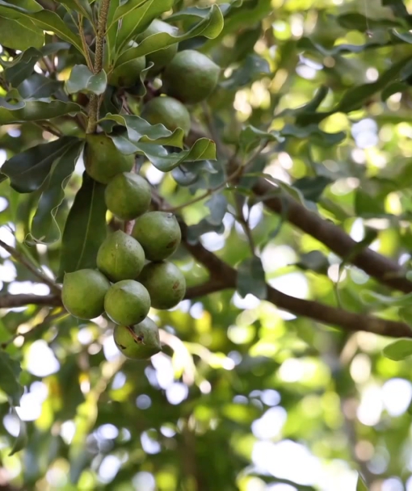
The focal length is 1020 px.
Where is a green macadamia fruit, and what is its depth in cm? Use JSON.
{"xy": [191, 77], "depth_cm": 63.7}
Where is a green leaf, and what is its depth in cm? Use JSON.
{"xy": [167, 39], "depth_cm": 56.7}
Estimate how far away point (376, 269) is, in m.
0.83
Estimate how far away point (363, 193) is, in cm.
84.3
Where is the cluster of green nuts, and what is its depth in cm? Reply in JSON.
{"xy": [128, 262], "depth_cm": 55.5}
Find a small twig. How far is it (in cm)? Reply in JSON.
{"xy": [206, 193], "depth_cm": 69.4}
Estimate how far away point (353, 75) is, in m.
0.89
